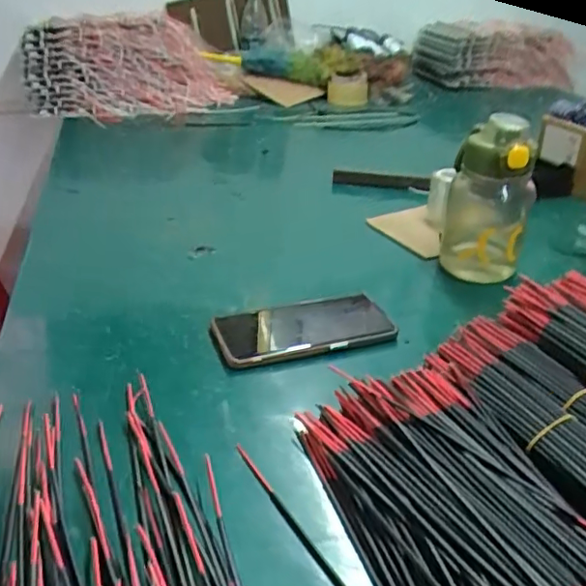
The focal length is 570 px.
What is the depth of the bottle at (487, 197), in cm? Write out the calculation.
Opposite edges: (510, 112), (473, 283)
Actual span parallel to the image plane ~ 19.2 cm
Apparent span = sqrt((510 - 473)**2 + (283 - 112)**2) = 175 px
Distance from the camera = focal length * actual span / apparent span = 570 * 19.2 / 175 = 62.5 cm
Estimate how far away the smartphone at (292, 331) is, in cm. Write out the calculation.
Opposite edges: (215, 345), (387, 315)
Actual span parallel to the image plane ~ 16.4 cm
Apparent span = sqrt((387 - 215)**2 + (345 - 315)**2) = 175 px
Distance from the camera = focal length * actual span / apparent span = 570 * 16.4 / 175 = 53.4 cm
